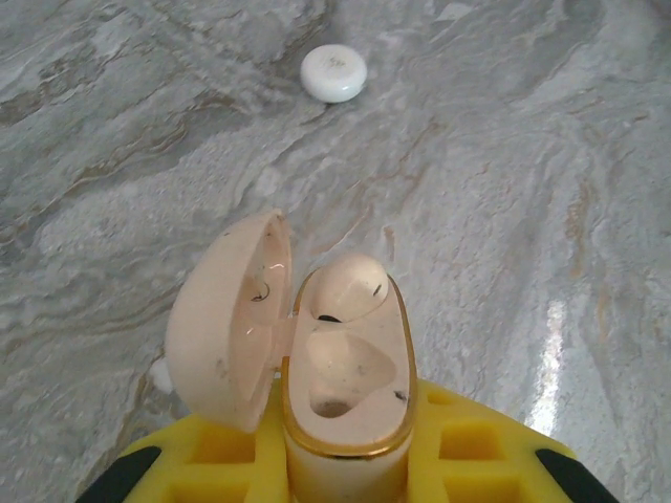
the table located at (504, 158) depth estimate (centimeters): 28.9
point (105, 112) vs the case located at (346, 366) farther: point (105, 112)
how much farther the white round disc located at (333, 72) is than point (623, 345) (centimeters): 6.4
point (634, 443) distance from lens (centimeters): 21.1
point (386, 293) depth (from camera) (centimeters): 8.5
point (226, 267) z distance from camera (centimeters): 6.7
